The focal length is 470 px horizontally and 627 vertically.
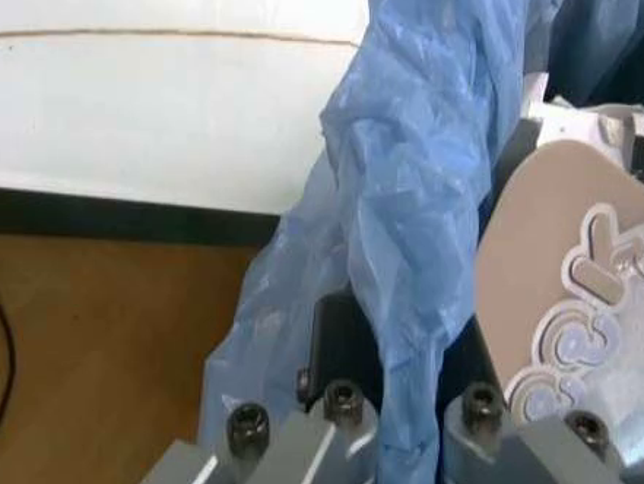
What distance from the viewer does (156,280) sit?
100.7 centimetres

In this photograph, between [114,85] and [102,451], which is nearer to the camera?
[114,85]

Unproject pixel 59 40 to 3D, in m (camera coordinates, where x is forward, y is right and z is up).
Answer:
(0.183, -0.097, 0.056)

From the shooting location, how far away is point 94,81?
0.183 meters

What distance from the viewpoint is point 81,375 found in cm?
86.4

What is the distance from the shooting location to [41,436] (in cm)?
79.8

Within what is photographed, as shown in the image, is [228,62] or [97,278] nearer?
[228,62]

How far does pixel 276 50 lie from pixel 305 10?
0.035 metres

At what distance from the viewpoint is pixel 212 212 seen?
18.6cm

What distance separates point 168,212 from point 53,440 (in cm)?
78.1

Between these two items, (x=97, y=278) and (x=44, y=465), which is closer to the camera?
(x=44, y=465)

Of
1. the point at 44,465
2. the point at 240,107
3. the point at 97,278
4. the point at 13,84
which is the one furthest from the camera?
the point at 97,278

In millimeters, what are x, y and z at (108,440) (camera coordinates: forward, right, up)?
(837, -376, -264)

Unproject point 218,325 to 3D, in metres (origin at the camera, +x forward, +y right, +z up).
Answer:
(1.019, -0.220, -0.134)

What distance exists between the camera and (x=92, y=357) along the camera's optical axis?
886 mm

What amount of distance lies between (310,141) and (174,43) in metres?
0.065

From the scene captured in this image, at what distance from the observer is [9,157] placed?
158 mm

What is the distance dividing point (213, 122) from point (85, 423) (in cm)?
78.4

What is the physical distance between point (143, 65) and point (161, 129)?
24 millimetres

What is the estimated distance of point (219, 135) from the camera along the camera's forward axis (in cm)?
19.9

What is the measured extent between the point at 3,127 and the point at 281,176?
9.7 centimetres

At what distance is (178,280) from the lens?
40.45 inches

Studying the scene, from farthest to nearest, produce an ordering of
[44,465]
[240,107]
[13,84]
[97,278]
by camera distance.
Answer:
[97,278] > [44,465] > [240,107] > [13,84]
